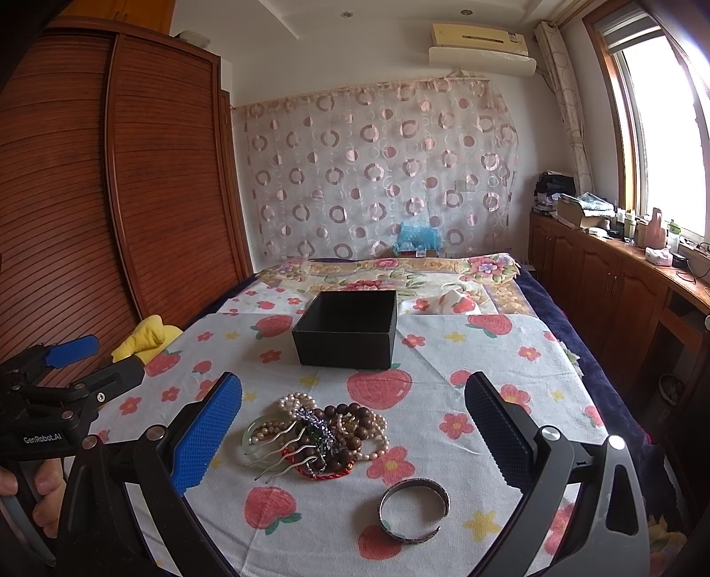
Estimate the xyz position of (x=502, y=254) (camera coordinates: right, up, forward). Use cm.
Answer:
(82.6, 24.5, 135.0)

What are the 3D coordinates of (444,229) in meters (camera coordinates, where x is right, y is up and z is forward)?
(0.732, 0.559, 2.076)

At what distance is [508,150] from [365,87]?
1236 millimetres

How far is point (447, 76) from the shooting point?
1.532 metres

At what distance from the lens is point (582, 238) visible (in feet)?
3.815

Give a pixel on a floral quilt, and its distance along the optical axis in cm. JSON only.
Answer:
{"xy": [391, 270], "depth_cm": 144.2}

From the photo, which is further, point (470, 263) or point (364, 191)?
point (364, 191)

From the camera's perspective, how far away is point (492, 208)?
188.9 cm

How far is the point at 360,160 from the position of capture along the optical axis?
196.1 centimetres

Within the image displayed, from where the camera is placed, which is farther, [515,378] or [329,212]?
[329,212]

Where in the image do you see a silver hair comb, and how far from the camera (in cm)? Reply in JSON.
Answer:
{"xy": [279, 449], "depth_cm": 24.3}

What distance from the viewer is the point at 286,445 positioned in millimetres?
232

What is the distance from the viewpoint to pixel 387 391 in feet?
1.020

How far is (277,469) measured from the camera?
22.1 centimetres

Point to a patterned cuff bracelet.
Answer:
[415,510]

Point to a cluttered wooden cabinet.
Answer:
(621, 275)

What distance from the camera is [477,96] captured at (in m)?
1.533

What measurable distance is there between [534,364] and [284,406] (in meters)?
0.324

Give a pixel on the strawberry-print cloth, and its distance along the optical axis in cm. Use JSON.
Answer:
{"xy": [444, 364], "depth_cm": 34.0}

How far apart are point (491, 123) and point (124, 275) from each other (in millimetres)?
2454

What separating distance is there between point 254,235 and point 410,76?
1.960 meters

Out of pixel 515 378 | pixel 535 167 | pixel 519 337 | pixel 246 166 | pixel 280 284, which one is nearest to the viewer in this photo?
pixel 515 378
